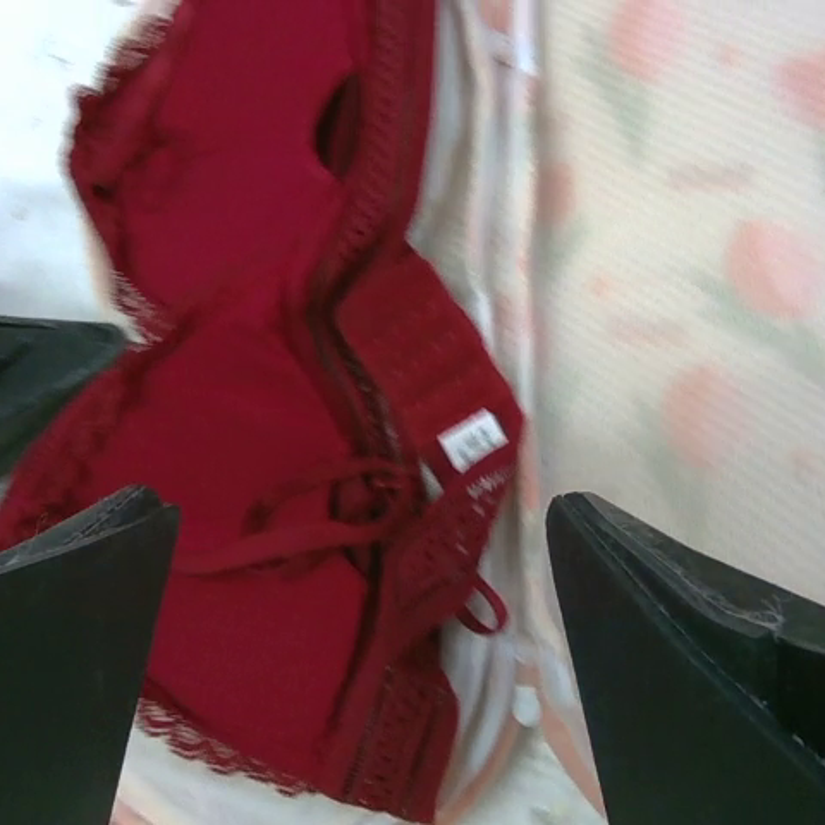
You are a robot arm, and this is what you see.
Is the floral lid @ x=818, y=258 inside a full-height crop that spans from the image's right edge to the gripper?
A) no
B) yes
B
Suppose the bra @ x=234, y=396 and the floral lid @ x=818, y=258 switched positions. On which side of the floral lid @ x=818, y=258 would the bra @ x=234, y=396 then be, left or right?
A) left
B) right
B
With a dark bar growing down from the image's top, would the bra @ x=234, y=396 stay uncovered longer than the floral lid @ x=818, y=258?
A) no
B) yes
B
